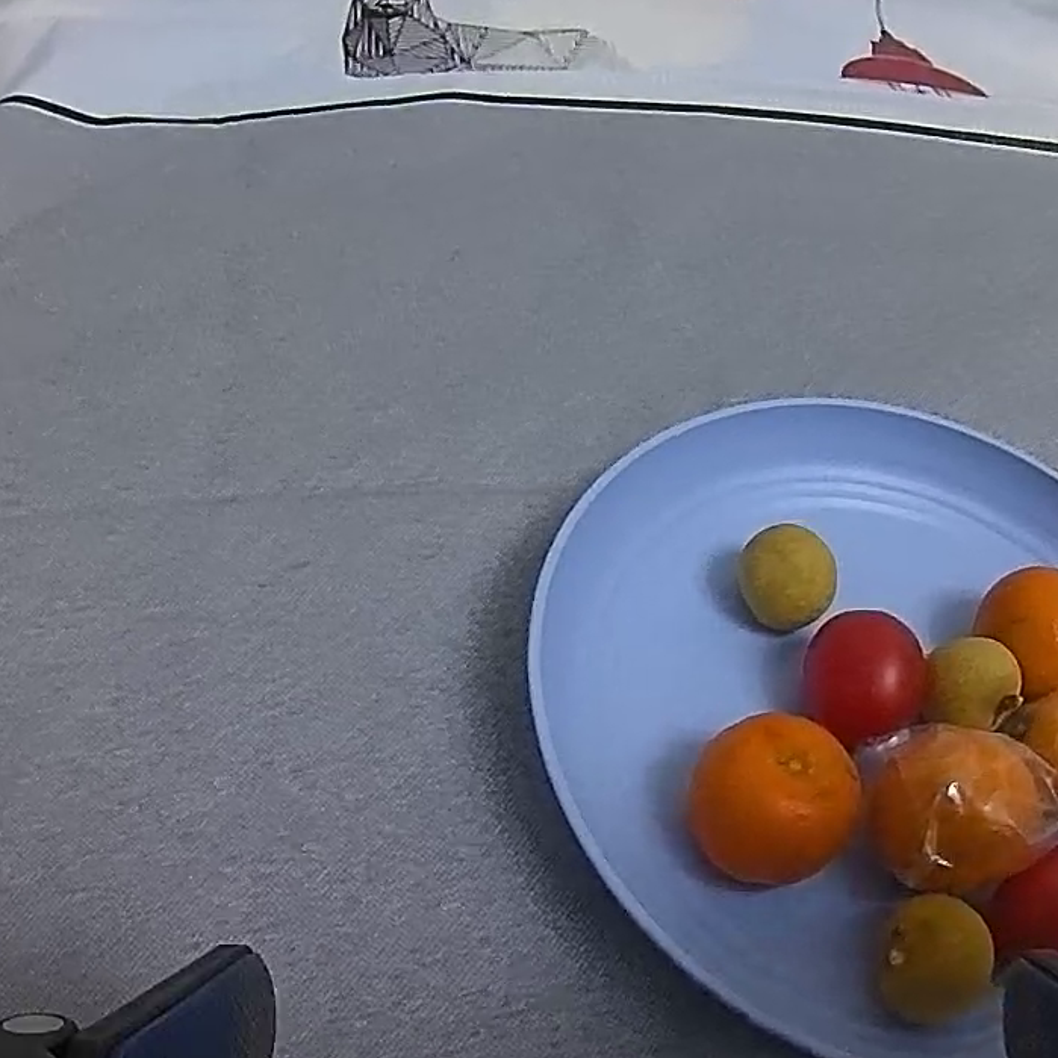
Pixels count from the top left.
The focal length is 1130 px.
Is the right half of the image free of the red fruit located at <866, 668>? No.
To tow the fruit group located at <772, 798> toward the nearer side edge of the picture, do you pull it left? No.
